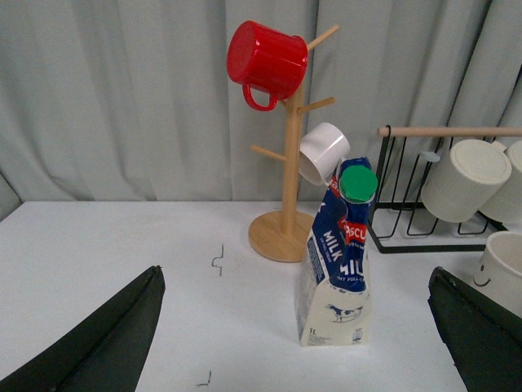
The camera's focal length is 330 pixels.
> A curtain drawn sideways across the camera's view hides the green cap @ x=357, y=184 sooner than the cup. Was it drawn from the right or left?
right
> To centre the green cap @ x=357, y=184 in a zoomed-in view, which direction should the image itself be dragged, right or left?
left
> If this photo were flipped upside down, would the cup appear below the green cap @ x=357, y=184?
yes
